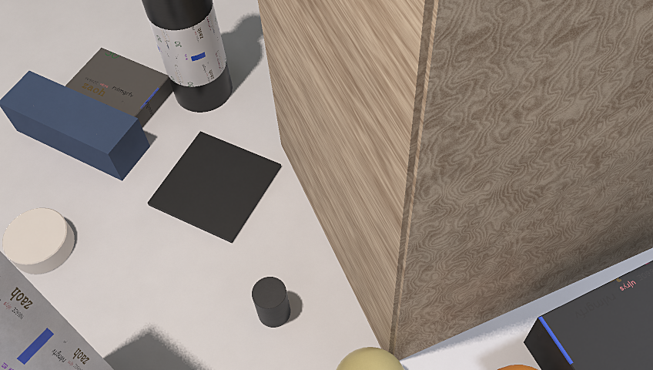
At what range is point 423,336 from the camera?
0.534m

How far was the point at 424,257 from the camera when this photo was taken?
410 millimetres

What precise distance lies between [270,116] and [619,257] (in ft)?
1.143

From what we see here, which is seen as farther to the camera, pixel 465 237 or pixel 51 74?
pixel 51 74

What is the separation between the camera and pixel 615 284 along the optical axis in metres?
0.527

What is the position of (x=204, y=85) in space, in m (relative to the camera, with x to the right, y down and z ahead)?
(-0.118, -0.096, 0.673)

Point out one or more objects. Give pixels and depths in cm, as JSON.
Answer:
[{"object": "tile", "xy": [215, 186], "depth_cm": 65.0}]

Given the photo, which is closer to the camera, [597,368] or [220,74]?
[597,368]

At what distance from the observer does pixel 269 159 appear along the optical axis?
664 mm

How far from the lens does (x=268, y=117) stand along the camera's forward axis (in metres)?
0.698

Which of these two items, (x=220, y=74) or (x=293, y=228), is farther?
(x=220, y=74)

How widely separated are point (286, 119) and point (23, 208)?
267 mm

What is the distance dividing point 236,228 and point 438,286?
0.229 metres

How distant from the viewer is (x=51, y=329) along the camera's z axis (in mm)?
390

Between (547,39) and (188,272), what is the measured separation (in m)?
0.413

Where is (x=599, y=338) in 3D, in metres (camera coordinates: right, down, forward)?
(0.199, 0.111, 0.505)

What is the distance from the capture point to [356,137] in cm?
39.1

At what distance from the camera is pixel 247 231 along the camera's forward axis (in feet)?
2.061
